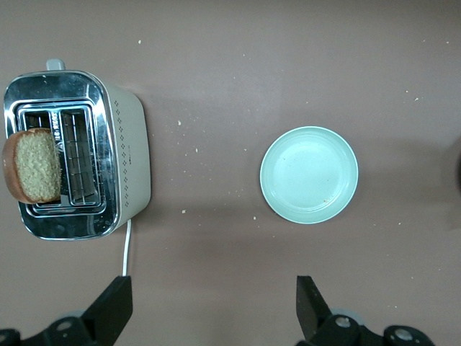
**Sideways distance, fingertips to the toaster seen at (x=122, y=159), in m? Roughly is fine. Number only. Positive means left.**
+0.16

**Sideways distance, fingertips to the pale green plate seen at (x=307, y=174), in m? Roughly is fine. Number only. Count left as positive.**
-0.16

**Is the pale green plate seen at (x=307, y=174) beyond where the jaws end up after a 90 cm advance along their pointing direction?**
No.

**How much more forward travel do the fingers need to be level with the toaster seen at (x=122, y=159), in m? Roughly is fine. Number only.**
0.27

